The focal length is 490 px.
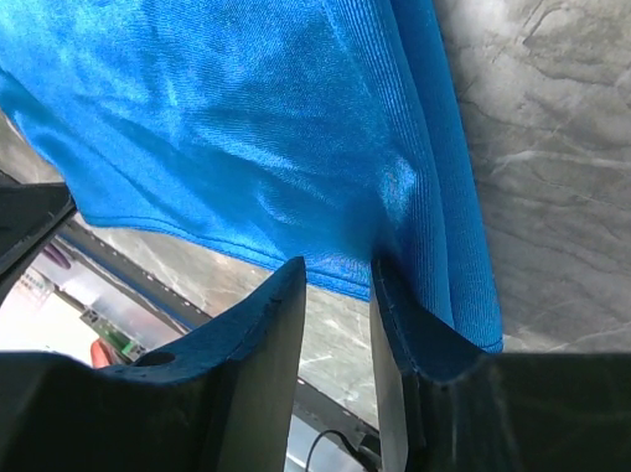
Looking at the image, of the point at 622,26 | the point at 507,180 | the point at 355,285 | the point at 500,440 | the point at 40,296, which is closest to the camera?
the point at 500,440

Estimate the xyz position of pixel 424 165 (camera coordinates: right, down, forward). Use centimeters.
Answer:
(2.2, -1.4, 9.6)

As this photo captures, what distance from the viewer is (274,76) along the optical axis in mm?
112

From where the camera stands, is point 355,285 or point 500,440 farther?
point 355,285

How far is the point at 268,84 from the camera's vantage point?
0.380ft

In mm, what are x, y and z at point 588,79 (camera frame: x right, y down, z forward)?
(42, -24, 70)

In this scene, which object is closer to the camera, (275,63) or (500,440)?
(500,440)

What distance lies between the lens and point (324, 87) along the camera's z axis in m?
0.10

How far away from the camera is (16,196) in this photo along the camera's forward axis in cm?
26.9

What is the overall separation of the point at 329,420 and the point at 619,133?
32.8 cm

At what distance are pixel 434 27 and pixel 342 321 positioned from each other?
0.15 metres

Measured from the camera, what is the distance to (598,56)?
0.07 m

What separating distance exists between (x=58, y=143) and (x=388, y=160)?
19.5 centimetres

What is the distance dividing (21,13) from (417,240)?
157 millimetres

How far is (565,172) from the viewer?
0.279 ft

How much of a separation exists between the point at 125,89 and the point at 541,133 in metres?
0.14

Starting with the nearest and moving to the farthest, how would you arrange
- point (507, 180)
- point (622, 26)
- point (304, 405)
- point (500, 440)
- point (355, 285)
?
point (500, 440), point (622, 26), point (507, 180), point (355, 285), point (304, 405)

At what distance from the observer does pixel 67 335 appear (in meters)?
1.09

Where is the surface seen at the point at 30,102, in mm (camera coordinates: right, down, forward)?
(-130, -61, 228)

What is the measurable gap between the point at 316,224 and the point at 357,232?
1.7 cm

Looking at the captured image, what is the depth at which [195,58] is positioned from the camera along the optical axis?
12.7 cm

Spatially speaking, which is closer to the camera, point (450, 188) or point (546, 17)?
point (546, 17)

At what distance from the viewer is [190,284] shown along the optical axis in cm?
32.6
